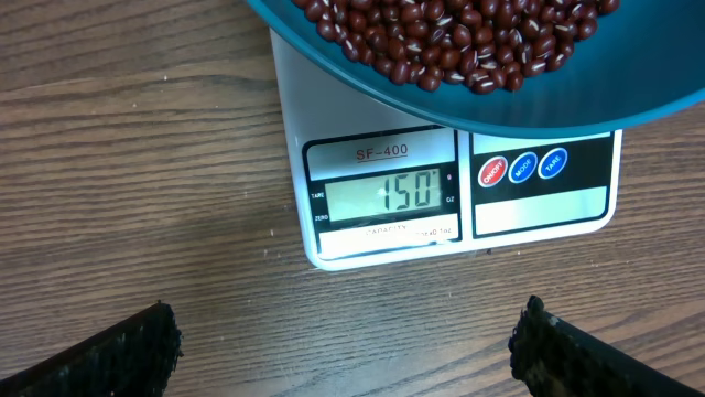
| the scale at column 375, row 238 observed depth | 16.7cm. |
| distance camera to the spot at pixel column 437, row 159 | 16.0cm. |
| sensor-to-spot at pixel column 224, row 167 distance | 17.2cm. |
